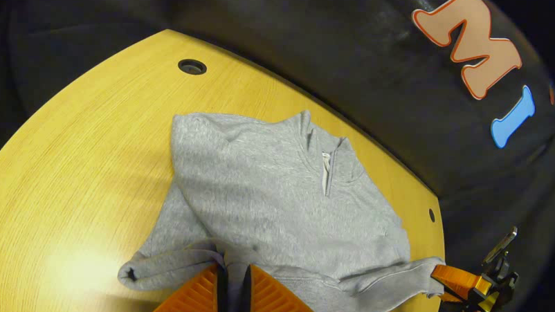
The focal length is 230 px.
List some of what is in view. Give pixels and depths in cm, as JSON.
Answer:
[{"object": "grey quarter-zip sweatshirt", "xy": [281, 199], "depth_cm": 26.1}, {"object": "loose roll", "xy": [156, 268], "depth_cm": 14.6}, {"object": "yellow wood-grain counter", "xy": [72, 186], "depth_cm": 15.4}]

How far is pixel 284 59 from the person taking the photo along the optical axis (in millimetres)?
401

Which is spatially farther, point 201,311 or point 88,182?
point 88,182

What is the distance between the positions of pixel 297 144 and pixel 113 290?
32.8cm

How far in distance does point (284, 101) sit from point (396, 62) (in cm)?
25.1

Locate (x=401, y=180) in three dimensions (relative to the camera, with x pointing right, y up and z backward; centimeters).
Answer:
(35.4, -6.9, -55.2)

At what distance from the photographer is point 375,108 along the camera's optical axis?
457 millimetres

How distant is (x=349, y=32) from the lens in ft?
1.057

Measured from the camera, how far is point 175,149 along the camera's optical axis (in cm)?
23.0

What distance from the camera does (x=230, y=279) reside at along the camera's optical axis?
0.114m

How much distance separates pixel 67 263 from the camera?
111mm

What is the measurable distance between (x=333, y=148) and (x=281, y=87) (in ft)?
0.591

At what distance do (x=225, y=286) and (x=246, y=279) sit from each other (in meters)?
0.014

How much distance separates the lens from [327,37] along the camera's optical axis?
0.341 metres

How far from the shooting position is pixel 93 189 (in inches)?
6.57

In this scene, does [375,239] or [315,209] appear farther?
[375,239]

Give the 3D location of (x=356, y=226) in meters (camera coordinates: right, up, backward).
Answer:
(0.128, -0.120, -0.316)

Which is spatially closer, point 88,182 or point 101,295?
point 101,295
